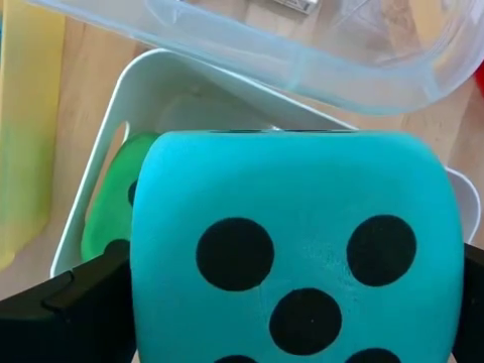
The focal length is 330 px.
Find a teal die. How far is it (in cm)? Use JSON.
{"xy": [297, 252], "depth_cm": 7.2}
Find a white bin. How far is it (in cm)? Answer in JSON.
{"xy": [133, 91], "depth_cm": 15.9}
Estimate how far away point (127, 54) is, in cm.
21.8
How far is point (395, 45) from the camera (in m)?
0.234
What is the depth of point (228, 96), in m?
0.200
